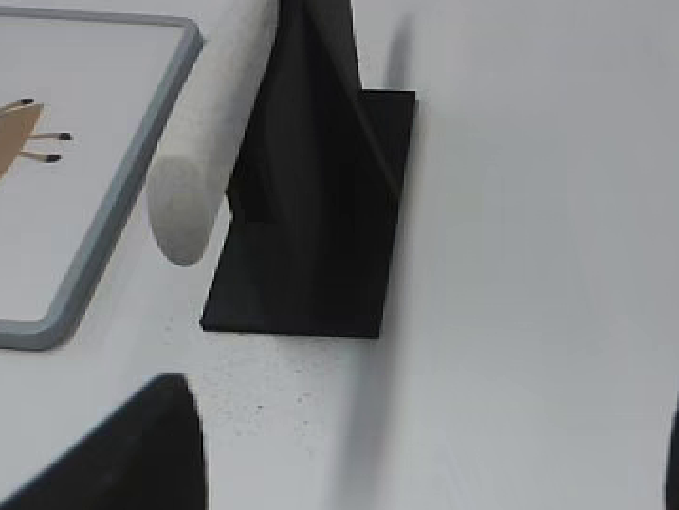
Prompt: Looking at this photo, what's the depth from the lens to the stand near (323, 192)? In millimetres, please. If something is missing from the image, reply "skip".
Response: Roughly 428 mm.

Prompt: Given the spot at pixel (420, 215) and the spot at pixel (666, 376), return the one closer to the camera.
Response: The spot at pixel (666, 376).

